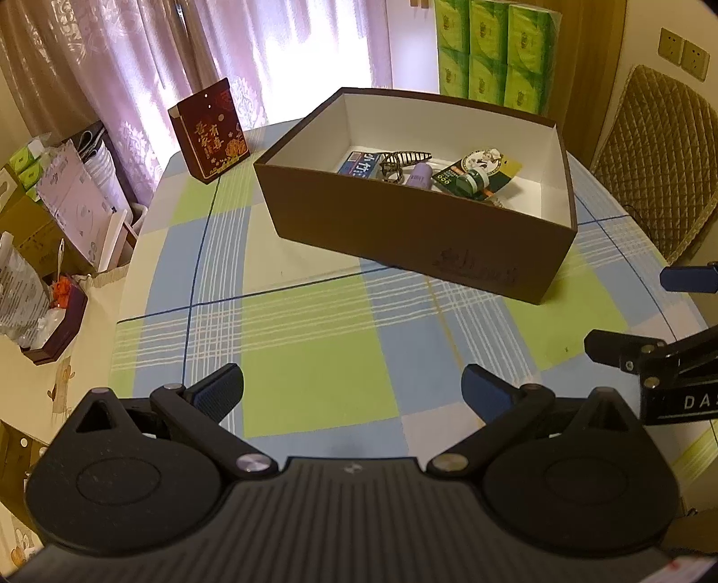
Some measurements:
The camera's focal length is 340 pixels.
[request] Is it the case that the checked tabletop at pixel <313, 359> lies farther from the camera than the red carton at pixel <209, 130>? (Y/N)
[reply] N
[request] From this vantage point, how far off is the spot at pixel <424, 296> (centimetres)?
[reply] 36.1
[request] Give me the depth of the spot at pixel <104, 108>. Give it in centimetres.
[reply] 102.0
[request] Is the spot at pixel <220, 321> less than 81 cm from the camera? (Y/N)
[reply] Y
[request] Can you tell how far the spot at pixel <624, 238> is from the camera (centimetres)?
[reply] 38.0
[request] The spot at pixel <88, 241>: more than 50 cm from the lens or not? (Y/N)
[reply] Y
